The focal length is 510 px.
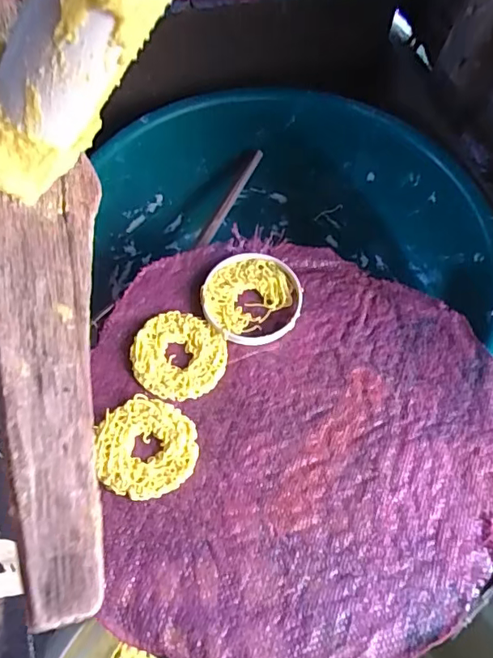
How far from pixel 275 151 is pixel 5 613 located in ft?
1.859

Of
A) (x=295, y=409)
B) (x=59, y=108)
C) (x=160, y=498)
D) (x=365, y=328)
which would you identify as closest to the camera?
(x=59, y=108)

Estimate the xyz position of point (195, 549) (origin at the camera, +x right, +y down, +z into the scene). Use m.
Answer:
(-0.036, 0.157, 0.341)

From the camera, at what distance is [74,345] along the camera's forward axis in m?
0.166

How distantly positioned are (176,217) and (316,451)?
1.294 ft

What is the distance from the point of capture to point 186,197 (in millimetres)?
666

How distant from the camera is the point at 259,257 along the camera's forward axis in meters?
0.476

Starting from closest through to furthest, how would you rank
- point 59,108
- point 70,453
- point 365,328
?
point 70,453 → point 59,108 → point 365,328

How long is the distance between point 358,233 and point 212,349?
1.131 ft

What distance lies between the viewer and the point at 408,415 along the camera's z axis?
0.414 m

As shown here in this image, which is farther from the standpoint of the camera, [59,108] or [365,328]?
[365,328]

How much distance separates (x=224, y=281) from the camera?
461 mm

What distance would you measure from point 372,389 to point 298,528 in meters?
0.133

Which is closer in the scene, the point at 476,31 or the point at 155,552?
the point at 155,552

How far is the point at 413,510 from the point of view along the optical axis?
370 millimetres

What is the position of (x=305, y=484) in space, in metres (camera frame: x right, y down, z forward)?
(0.044, 0.118, 0.378)

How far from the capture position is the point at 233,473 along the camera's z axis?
37.9 centimetres

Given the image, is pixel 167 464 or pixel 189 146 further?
pixel 189 146

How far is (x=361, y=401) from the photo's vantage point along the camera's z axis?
41.9 centimetres

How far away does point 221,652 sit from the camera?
301 mm

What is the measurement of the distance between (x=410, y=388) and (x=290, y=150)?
0.349 meters

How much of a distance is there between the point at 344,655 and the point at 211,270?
0.317m

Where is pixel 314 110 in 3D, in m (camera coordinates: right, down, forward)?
(0.072, -0.239, 0.606)
